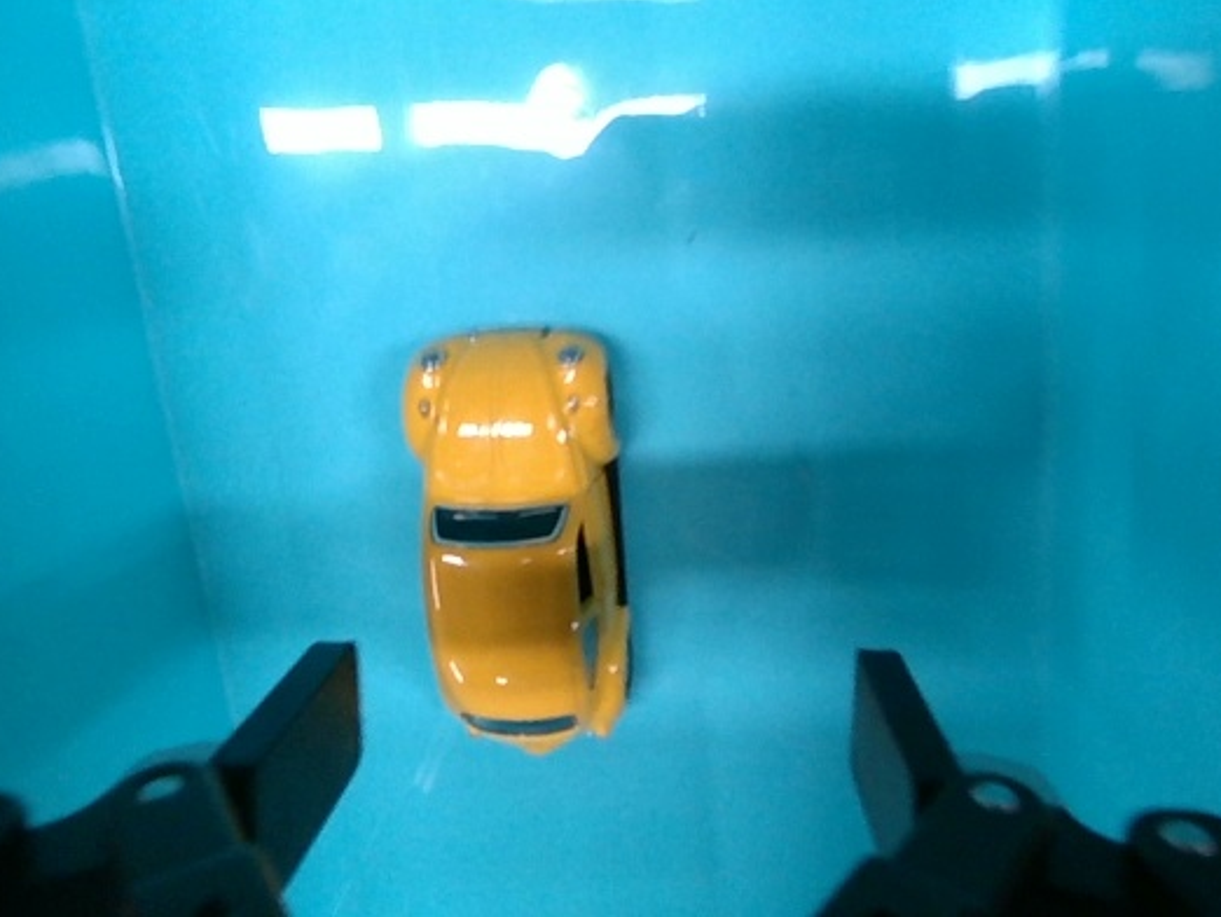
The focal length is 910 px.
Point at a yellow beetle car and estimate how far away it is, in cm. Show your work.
Pixel: (511, 534)
Edges: (421, 552), (619, 529)
Size in the image = sqrt((619 - 421)**2 + (552 - 529)**2) = 199 px
True size ~ 4.8 cm
Depth = focal length * true size / size in the image = 910 * 4.8 / 199 = 21.9 cm
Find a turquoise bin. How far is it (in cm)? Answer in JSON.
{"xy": [1217, 263], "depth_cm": 15.9}
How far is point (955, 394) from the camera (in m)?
0.22
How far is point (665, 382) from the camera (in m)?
0.23
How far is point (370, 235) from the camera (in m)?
0.22
